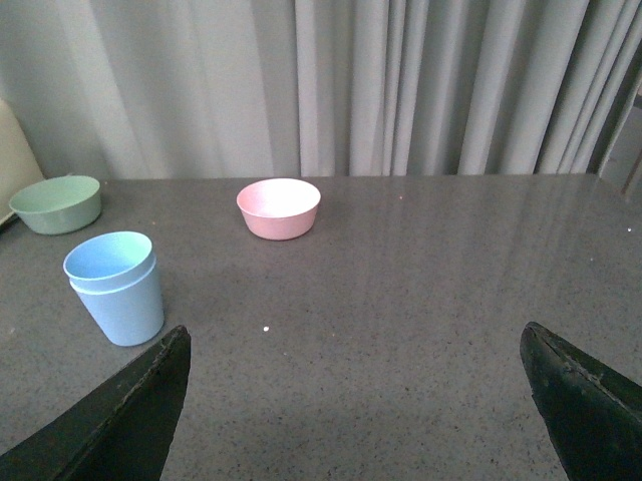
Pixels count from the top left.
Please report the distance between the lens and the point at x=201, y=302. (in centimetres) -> ~45.8 cm
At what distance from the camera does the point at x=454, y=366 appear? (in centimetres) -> ~38.0 cm
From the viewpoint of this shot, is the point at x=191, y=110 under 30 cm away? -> no
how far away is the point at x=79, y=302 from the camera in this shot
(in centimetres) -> ~45.8 cm
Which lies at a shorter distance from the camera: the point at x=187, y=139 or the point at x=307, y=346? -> the point at x=307, y=346
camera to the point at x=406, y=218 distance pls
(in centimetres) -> ~61.3 cm
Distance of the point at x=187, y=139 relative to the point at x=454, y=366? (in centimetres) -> ~59.6 cm
